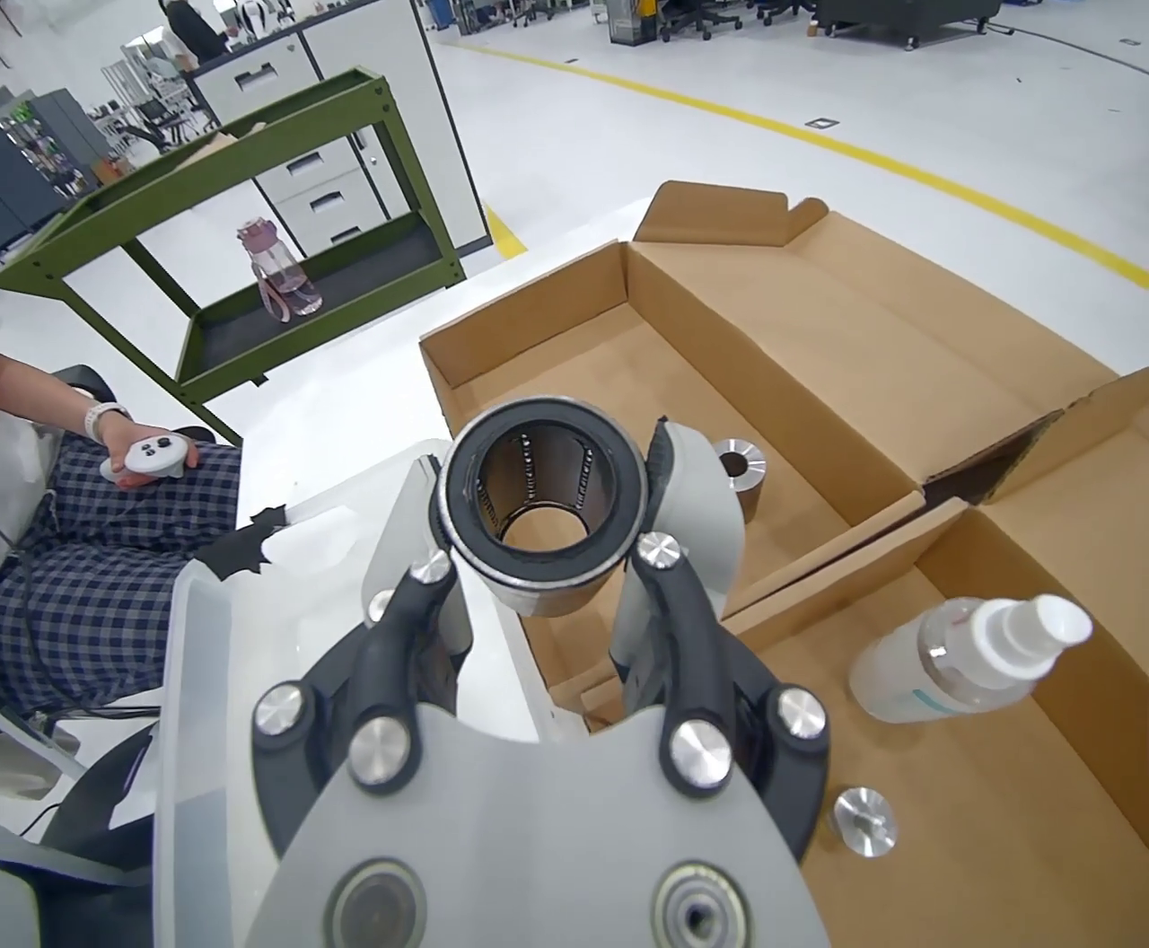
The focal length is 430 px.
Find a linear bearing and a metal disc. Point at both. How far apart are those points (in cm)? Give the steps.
Linear bearing: at (545, 529), depth ≈ 31.1 cm
Metal disc: at (863, 820), depth ≈ 15.7 cm
Gap in the image plane ≈ 16.2 cm
Depth gap = 31.1 − 15.7 = 15.4 cm
Total distance = √(gap in the image plane² + depth gap²) = √(16.2² + 15.4²) = 22.4 cm
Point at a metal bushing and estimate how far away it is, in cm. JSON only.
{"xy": [743, 467], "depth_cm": 26.0}
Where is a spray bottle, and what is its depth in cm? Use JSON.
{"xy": [951, 659], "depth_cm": 13.5}
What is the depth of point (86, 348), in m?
2.35
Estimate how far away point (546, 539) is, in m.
0.31
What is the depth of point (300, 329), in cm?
88.0
